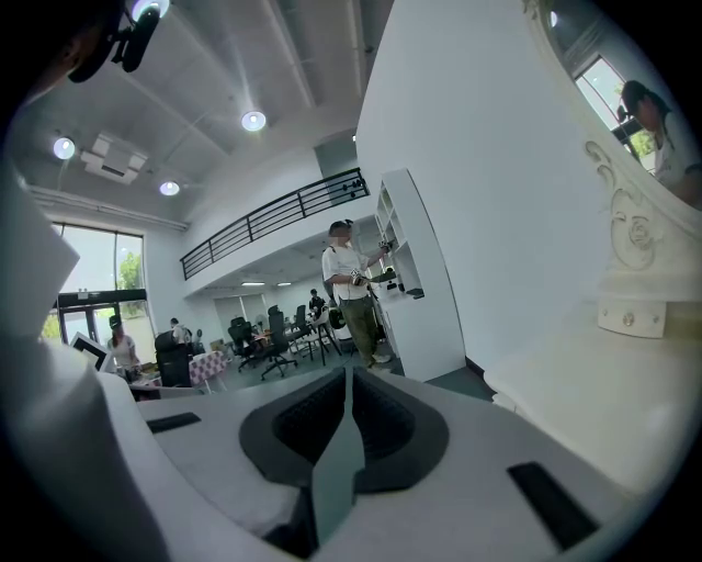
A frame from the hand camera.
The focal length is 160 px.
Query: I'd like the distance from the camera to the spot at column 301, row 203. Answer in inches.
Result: That's 145.2 inches.
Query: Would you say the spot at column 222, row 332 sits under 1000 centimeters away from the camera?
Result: yep
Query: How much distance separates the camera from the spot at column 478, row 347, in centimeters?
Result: I'd estimate 100.6 centimeters.
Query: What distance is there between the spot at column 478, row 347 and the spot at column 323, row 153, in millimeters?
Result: Roughly 5648 millimeters in a straight line.
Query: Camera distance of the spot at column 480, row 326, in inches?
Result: Roughly 37.3 inches.
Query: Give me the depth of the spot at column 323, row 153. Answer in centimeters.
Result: 412.8 centimeters from the camera.
